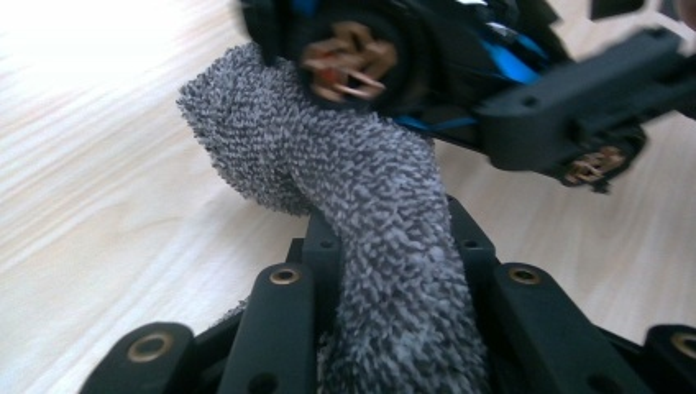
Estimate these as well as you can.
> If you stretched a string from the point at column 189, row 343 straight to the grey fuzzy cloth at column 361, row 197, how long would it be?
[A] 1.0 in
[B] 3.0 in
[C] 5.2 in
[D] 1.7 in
D
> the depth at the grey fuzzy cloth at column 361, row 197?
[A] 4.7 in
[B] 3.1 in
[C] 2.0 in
B
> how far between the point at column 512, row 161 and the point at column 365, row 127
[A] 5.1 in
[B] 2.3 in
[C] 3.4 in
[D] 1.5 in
D
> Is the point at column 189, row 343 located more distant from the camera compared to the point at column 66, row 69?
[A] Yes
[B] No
B
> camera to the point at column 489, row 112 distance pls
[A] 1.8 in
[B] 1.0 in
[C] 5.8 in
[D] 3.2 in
D
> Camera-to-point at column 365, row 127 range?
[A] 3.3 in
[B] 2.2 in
A
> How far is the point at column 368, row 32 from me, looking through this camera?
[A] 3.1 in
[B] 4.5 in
A
